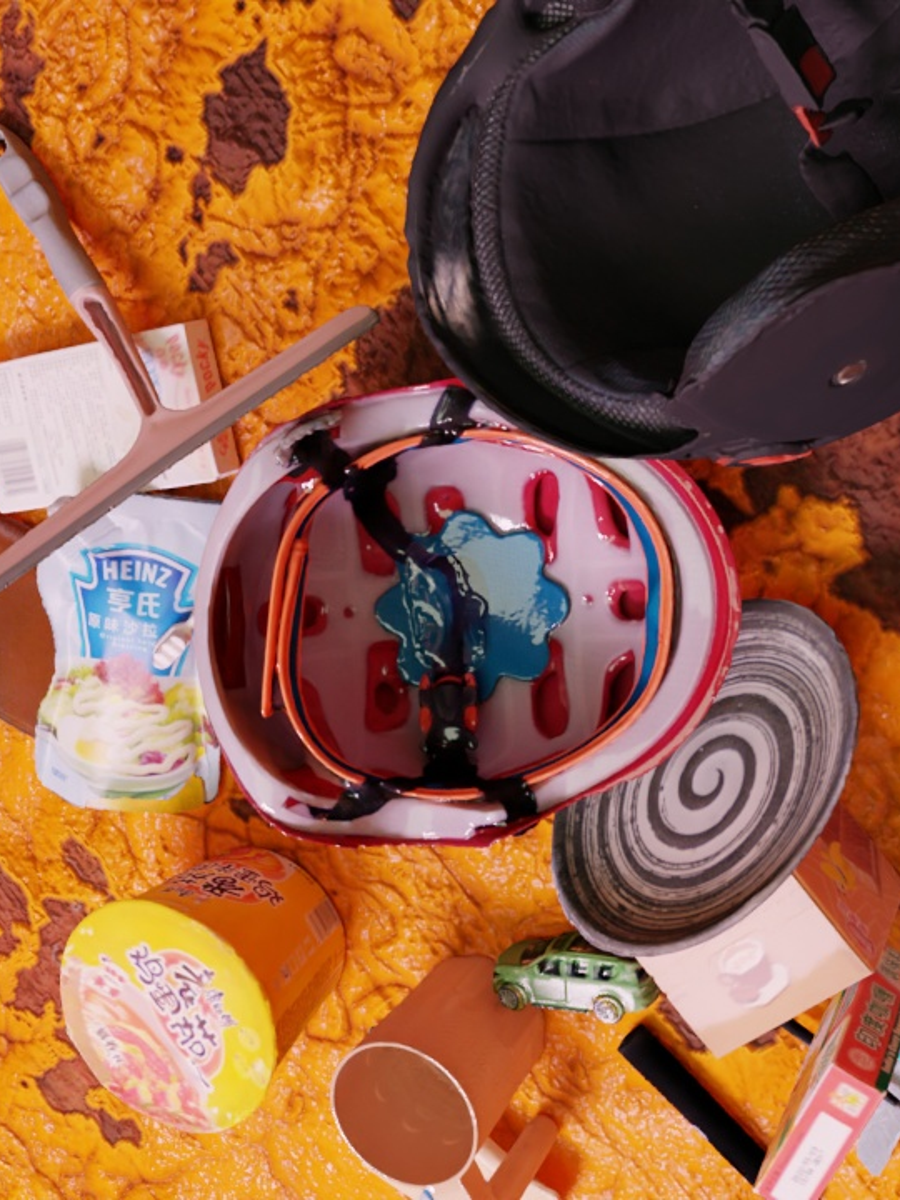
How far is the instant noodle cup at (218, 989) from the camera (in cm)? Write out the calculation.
Endpoints: (59, 968), (341, 968)
Actual size ≈ 15.9 cm
Size in the image = 341 - 59 = 282 px
Focal length ≈ 1530 px
Distance = focal length × actual size / size in the image = 1530 × 15.9 / 282 = 86.3 cm
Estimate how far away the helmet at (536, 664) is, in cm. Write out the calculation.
Endpoints: (196, 613), (739, 613)
Actual size ≈ 25.7 cm
Size in the image = 739 - 196 = 543 px
Distance = focal length × actual size / size in the image = 1530 × 25.7 / 543 = 72.4 cm
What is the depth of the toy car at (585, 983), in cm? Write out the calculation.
Endpoints: (493, 970), (659, 992)
Actual size ≈ 8.8 cm
Size in the image = √((659 - 493)² + (992 - 970)²) = 167 px
Distance = focal length × actual size / size in the image = 1530 × 8.8 / 167 = 80.6 cm
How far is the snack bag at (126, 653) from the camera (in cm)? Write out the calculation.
Endpoints: (136, 495), (134, 812)
Actual size ≈ 17.9 cm
Size in the image = √((136 - 134)² + (812 - 495)²) = 317 px
Distance = focal length × actual size / size in the image = 1530 × 17.9 / 317 = 86.4 cm
